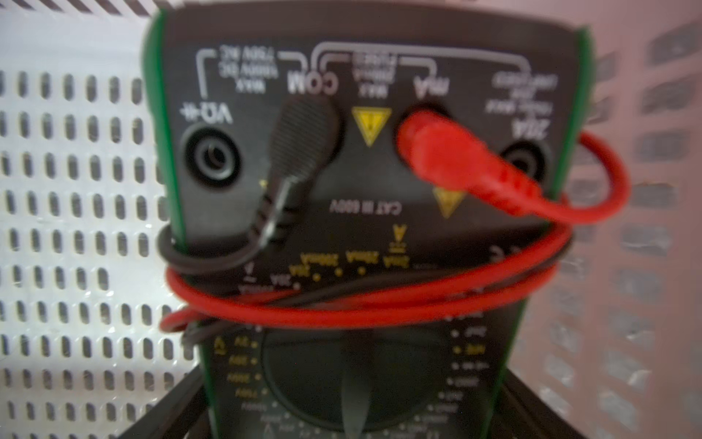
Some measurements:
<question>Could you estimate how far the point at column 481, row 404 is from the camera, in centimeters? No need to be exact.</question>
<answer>about 7 centimeters</answer>
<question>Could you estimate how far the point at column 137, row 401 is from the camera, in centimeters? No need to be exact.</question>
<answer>about 12 centimeters</answer>
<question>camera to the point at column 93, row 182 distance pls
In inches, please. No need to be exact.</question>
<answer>about 4 inches</answer>
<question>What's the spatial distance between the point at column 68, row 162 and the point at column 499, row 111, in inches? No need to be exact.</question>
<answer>about 6 inches</answer>
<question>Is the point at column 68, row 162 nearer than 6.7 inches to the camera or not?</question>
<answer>yes</answer>
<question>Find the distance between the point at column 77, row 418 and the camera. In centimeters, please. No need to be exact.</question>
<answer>about 12 centimeters</answer>
